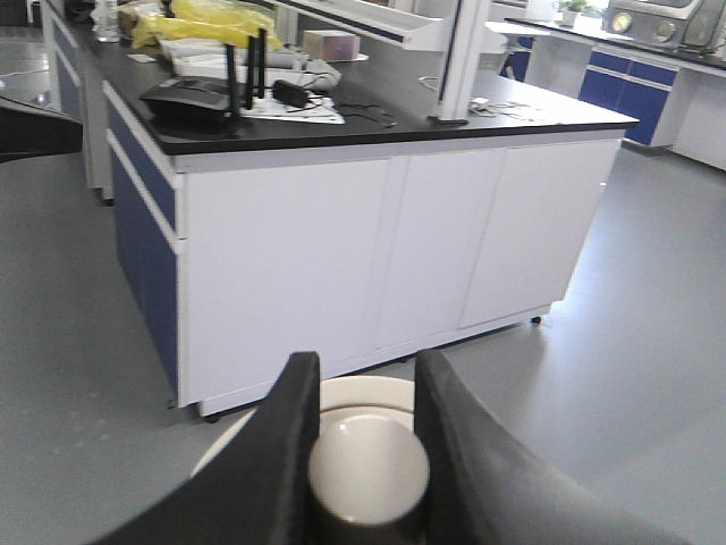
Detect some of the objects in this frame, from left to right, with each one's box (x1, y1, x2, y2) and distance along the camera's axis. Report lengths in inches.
- white lab bench: [61, 25, 634, 414], 57.6 in
- black router: [140, 28, 267, 124], 46.4 in
- black power adapter: [272, 79, 309, 108], 55.4 in
- cardboard box: [303, 30, 360, 61], 79.9 in

